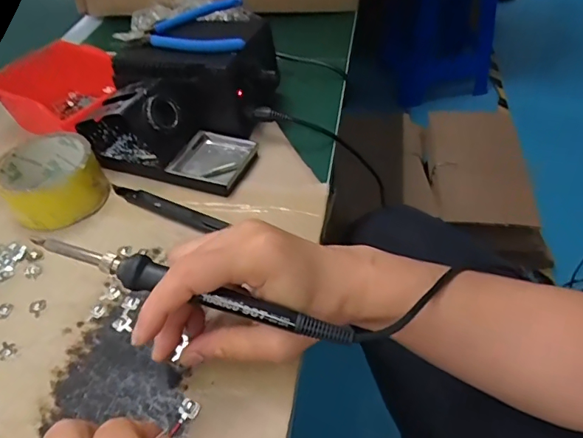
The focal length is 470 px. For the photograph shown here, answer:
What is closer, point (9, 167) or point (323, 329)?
point (323, 329)

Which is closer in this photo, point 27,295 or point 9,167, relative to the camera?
point 27,295

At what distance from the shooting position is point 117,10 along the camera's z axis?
737 mm

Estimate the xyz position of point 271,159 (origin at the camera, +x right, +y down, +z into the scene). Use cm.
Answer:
(-2.0, -5.9, 47.4)

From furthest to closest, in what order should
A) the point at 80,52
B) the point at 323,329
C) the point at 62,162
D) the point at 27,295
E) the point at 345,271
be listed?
the point at 80,52 → the point at 62,162 → the point at 27,295 → the point at 345,271 → the point at 323,329

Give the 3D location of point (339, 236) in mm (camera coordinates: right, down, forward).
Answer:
(118, 43, 1156)

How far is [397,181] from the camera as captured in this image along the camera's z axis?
1.32m

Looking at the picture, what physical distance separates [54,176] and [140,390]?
262mm

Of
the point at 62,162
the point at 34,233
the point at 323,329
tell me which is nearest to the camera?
the point at 323,329

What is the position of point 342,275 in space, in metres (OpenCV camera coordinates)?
(0.033, 0.036, 0.305)

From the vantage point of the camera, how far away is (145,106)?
0.43 meters

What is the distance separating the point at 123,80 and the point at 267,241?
302 mm

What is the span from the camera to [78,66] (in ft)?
1.88

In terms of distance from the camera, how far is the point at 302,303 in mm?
285

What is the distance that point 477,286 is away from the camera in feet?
1.07

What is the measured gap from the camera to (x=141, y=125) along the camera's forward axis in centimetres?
43.4

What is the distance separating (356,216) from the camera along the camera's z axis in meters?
1.14

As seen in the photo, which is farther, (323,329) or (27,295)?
(27,295)

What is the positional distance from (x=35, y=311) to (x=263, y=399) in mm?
195

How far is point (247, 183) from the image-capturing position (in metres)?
0.45

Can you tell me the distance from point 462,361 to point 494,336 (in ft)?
0.10

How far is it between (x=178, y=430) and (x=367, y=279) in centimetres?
15.3

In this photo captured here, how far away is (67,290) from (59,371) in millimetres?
70
